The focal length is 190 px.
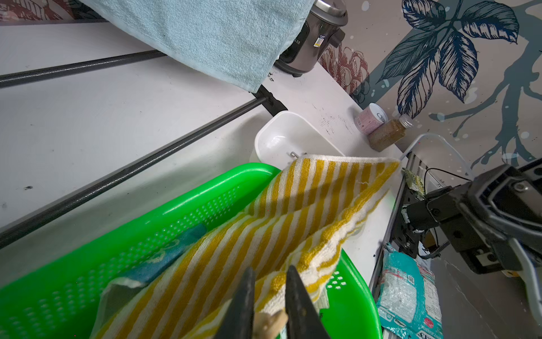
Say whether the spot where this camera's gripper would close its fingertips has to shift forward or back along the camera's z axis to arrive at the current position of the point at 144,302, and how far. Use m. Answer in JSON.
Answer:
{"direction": "forward", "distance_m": 0.066}

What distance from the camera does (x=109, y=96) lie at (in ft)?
1.026

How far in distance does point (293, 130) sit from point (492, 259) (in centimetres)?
33.2

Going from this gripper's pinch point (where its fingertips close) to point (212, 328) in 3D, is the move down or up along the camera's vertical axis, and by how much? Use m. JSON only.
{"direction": "down", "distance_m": 0.050}

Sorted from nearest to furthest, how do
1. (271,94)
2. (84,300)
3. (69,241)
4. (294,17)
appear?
(84,300) < (69,241) < (294,17) < (271,94)

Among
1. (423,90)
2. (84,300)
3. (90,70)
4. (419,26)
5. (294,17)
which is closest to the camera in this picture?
(84,300)

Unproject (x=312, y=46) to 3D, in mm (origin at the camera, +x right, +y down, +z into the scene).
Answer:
(111, -291, 495)

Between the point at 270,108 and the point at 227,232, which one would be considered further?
the point at 270,108

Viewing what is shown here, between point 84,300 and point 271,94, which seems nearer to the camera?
point 84,300

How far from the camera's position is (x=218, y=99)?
0.413 m

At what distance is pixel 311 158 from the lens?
23.4 cm

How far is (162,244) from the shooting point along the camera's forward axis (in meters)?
0.204

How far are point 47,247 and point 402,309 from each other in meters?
0.518

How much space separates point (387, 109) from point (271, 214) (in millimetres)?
676

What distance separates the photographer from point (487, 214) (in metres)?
0.119

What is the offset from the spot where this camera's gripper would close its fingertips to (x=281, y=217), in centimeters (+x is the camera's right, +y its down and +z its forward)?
(1.4, 0.7, 12.9)

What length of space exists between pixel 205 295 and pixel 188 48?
319 mm

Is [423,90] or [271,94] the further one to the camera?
[423,90]

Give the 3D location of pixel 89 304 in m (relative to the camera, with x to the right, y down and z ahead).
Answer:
(-0.173, 0.125, 0.182)

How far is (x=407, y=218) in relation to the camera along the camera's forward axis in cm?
48.3

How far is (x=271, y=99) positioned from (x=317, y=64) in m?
0.364

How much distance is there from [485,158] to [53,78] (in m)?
1.043

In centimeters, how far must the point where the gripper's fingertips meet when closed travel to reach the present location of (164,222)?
13.8

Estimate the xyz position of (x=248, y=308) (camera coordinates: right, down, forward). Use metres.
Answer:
(-0.008, 0.049, 0.070)

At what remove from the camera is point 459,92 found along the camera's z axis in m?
0.553

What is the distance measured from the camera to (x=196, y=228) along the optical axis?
9.10 inches

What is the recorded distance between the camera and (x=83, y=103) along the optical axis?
0.954 ft
